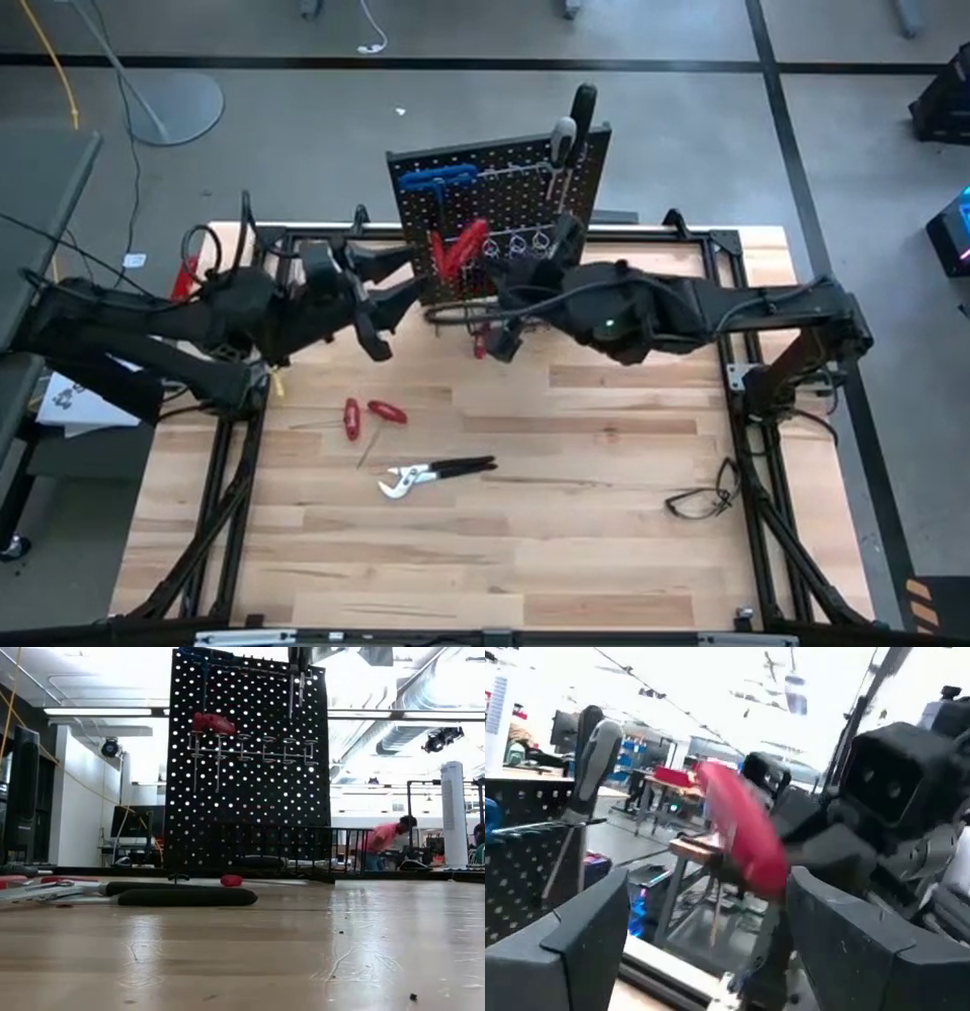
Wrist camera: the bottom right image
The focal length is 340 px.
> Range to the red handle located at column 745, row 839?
15.0 centimetres
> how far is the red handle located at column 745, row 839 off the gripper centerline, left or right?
right by 1.9 centimetres
